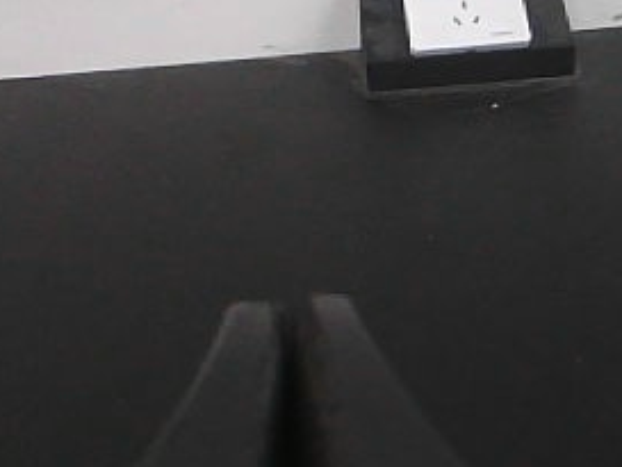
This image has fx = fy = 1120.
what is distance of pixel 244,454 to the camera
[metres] 0.088m
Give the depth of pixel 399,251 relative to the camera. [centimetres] 60.0cm
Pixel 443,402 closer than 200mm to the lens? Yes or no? no
